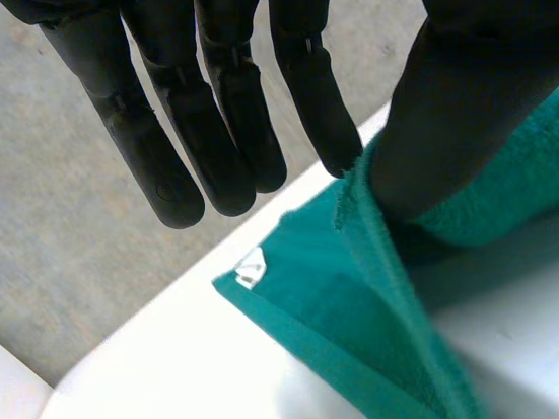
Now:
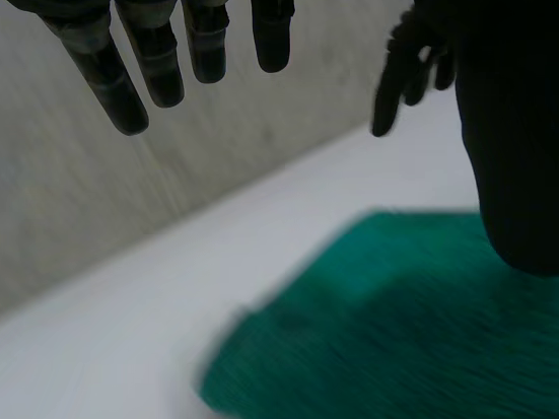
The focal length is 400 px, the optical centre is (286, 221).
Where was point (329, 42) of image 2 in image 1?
out of view
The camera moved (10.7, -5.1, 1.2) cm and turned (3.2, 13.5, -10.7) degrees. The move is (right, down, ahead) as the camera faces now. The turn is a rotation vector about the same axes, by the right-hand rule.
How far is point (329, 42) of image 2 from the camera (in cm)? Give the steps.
In image 1: out of view, so can't triangulate
Depth by eye ≈ 77.5 cm
